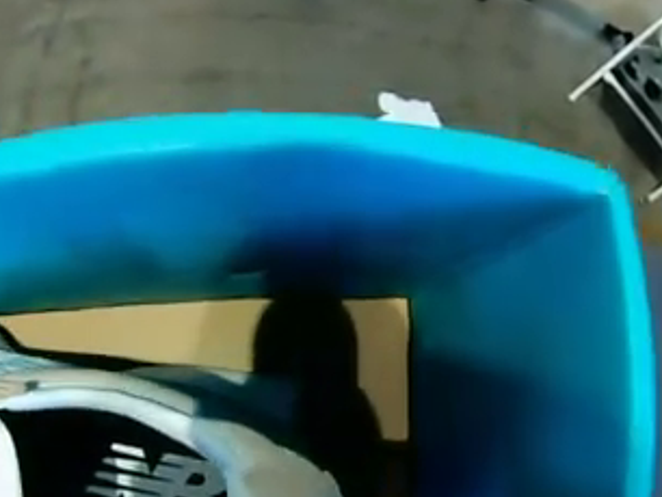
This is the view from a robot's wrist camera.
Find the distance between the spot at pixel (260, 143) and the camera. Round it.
around 7 cm

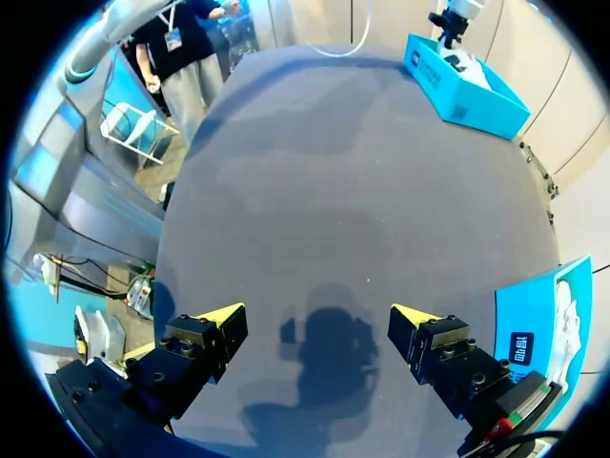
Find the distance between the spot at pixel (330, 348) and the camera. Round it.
around 25 cm

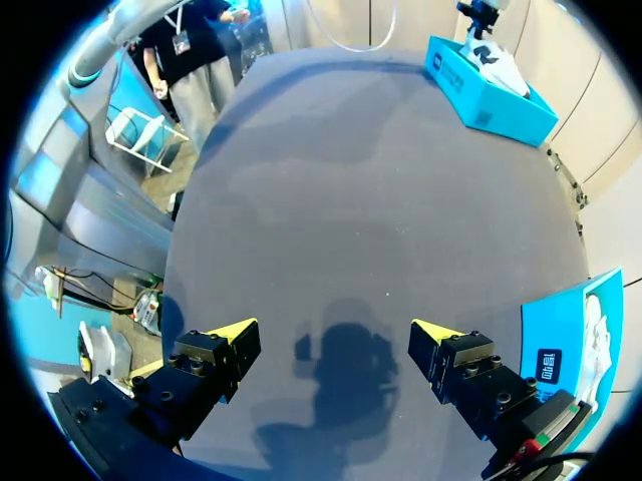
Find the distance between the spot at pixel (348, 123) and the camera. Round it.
around 39 cm

